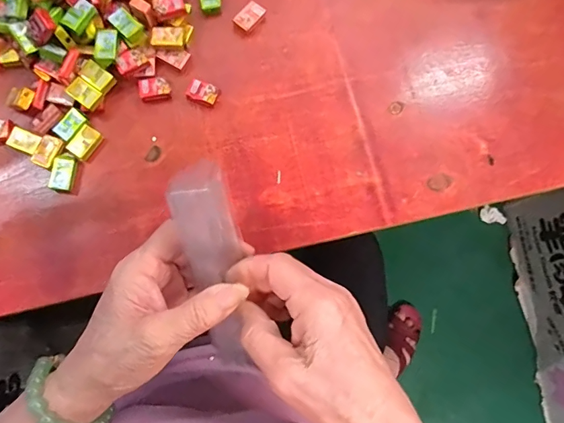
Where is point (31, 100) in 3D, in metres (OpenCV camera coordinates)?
(-0.202, -0.089, 0.335)

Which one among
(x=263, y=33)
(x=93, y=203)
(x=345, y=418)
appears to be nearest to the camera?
(x=345, y=418)

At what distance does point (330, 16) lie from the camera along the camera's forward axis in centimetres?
37.9

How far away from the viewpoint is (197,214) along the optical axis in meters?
0.257

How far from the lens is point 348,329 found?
0.779 ft

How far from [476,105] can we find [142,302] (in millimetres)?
306

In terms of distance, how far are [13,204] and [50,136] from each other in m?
0.061

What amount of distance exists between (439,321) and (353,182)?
0.774m

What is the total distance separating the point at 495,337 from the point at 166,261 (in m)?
0.925

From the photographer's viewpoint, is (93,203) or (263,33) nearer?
(93,203)

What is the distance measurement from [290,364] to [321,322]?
1.13 inches

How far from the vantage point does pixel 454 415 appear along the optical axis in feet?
3.221

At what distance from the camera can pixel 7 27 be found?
334 millimetres

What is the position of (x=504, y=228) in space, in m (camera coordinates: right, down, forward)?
(0.525, 0.041, 1.038)

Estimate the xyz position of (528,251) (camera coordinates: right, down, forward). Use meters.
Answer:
(0.550, 0.091, 0.983)

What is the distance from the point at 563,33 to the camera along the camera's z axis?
1.254 feet

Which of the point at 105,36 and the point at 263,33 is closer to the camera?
the point at 105,36

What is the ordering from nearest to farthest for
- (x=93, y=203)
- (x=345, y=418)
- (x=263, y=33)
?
(x=345, y=418) < (x=93, y=203) < (x=263, y=33)

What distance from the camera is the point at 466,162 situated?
35.5 cm

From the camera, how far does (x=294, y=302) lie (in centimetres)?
24.5

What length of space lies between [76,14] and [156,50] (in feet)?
0.210

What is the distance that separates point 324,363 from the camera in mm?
230
